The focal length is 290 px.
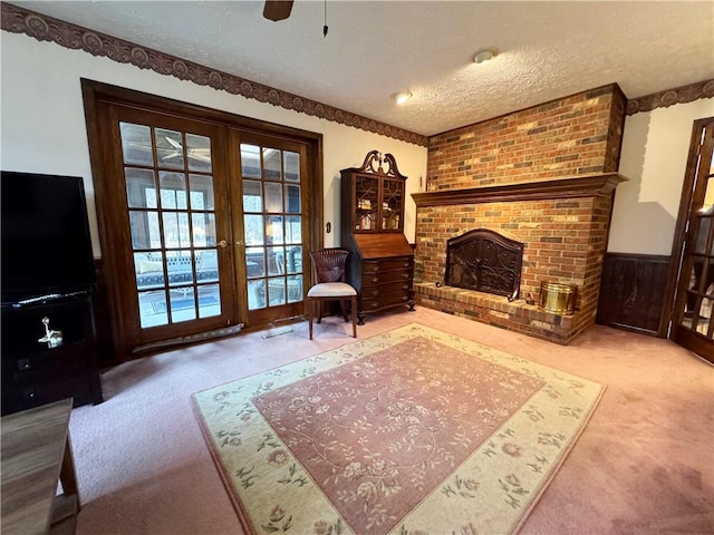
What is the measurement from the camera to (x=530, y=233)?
323 cm

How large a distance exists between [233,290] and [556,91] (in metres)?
3.74

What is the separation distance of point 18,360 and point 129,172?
1.48m

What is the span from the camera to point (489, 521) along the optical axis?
114 centimetres

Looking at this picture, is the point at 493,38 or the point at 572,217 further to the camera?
the point at 572,217

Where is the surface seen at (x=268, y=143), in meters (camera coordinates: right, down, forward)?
(-0.91, -1.27, 3.00)

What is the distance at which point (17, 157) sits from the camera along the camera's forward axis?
74.1 inches

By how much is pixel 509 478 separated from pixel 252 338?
93.1 inches

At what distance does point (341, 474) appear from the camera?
1.35 meters

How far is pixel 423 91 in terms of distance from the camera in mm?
2873

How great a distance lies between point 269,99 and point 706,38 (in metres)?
3.36

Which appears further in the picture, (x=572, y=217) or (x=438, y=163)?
(x=438, y=163)

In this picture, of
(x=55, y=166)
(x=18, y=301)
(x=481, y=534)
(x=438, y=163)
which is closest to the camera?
(x=481, y=534)

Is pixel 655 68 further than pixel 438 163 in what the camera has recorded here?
No

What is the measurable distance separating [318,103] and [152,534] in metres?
3.48

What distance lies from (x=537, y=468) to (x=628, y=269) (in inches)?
112

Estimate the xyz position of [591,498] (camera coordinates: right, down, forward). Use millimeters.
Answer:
(995, 981, 1242)

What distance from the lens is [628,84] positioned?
2.67m

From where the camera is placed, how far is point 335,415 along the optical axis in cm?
176

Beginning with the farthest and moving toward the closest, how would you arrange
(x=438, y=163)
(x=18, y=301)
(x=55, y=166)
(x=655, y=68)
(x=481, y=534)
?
(x=438, y=163) → (x=655, y=68) → (x=55, y=166) → (x=18, y=301) → (x=481, y=534)

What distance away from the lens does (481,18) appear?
184 cm

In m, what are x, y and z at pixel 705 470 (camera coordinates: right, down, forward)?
(1.63, 0.95, 1.37)

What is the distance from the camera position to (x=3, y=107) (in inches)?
71.7
